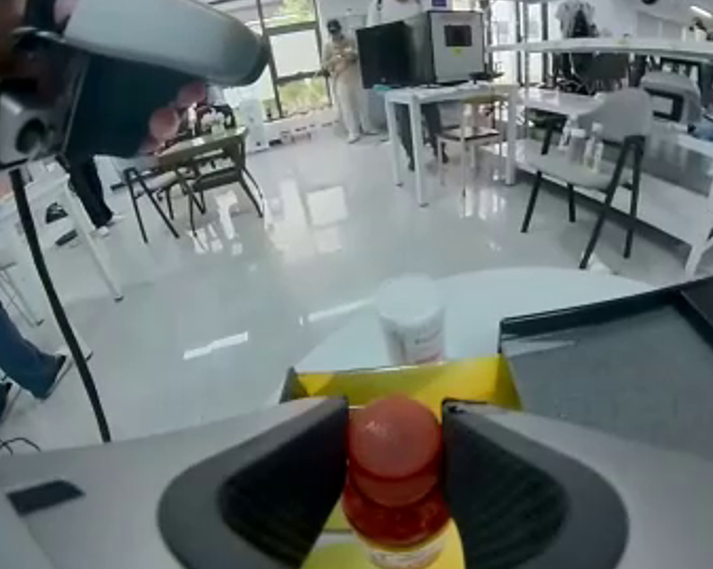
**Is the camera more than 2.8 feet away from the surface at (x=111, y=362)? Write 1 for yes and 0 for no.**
1

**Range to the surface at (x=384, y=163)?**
approx. 10.4 feet

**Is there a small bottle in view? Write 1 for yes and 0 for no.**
1

